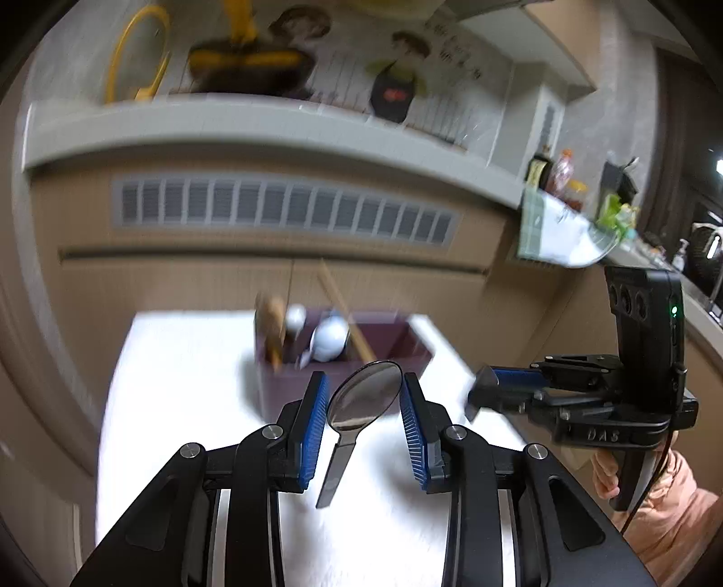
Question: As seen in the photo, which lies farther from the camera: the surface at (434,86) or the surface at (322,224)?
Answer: surface at (434,86)

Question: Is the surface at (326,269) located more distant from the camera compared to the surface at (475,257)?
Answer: no

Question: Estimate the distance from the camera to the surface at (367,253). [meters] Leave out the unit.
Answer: 0.469

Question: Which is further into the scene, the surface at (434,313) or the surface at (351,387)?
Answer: surface at (434,313)

